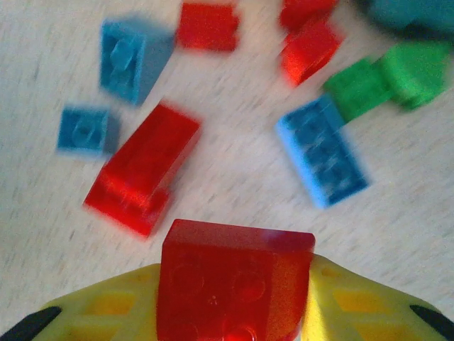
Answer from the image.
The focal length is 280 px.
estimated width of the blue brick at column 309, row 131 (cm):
3.4
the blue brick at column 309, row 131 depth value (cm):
17.4
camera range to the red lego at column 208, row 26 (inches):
7.4
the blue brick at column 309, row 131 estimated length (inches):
2.4
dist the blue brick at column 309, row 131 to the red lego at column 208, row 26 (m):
0.099
